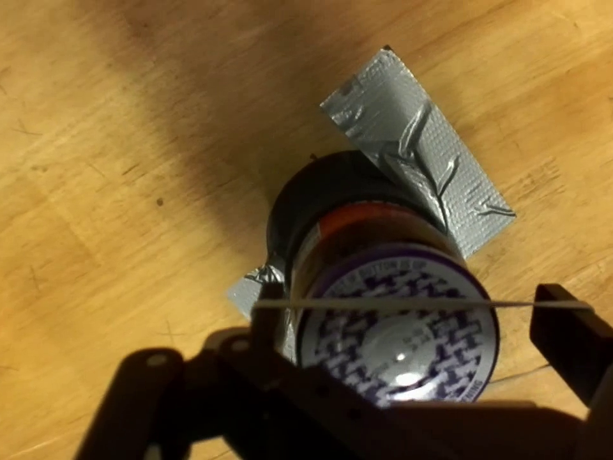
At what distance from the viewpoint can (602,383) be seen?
92mm

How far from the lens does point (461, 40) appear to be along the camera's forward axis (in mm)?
250

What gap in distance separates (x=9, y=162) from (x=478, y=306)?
26.0 centimetres

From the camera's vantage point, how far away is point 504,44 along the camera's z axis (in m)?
0.25

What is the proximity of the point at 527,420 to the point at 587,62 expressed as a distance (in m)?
0.23

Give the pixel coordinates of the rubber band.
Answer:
(370, 303)

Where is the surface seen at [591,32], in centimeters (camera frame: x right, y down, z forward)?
(15.4, -10.6, 24.8)

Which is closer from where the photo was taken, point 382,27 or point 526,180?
point 382,27

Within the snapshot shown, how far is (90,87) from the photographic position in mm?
258

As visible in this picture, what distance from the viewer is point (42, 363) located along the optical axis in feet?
0.99

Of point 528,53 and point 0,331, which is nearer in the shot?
point 528,53

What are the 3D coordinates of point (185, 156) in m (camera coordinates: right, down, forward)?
(-0.068, -0.041, 0.268)

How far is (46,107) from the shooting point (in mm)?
261

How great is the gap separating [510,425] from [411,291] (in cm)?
6.7

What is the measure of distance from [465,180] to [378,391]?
0.515 ft

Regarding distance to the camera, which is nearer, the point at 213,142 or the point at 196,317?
the point at 213,142

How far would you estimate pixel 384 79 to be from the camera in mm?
254

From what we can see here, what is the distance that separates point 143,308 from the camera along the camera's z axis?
29.2 centimetres
